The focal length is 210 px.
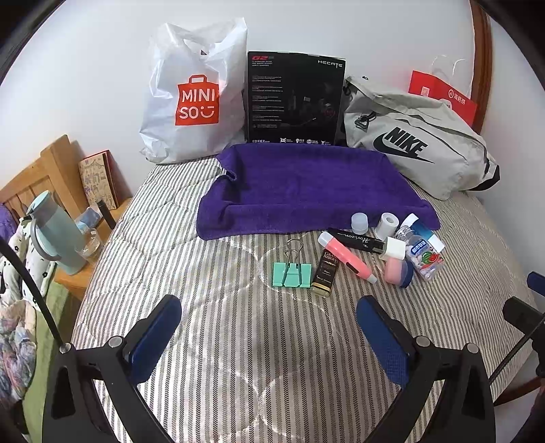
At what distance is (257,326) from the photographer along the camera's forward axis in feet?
0.635

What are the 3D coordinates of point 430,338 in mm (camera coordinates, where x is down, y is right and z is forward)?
(119, 188, 168)

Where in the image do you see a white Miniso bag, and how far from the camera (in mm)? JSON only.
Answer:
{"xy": [190, 99], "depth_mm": 311}

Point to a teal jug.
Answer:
(56, 234)

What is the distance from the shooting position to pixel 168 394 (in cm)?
13.7

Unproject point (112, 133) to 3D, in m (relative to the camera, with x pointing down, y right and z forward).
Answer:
(-0.337, -0.516, 0.478)

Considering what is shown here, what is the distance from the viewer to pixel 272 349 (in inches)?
7.00

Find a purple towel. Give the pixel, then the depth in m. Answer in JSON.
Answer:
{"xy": [306, 184], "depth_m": 0.353}

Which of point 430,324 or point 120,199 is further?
point 120,199

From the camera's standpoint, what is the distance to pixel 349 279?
23.1 centimetres

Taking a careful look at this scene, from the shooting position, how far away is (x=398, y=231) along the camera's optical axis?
25.2 cm

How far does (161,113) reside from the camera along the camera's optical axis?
0.332 meters

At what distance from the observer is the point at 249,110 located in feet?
1.312

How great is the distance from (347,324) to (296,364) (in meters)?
0.068

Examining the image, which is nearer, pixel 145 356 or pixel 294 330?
pixel 145 356

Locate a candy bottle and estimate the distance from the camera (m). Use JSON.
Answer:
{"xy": [423, 254], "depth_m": 0.214}

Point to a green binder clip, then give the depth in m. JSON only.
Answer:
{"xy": [291, 273], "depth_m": 0.227}

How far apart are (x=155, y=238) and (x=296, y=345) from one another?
23.7 centimetres

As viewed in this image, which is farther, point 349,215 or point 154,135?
point 154,135

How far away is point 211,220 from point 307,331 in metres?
0.170

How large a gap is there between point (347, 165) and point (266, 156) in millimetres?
174

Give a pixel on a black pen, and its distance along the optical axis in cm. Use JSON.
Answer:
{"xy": [357, 238], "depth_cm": 26.2}

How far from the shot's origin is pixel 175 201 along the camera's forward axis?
332 millimetres
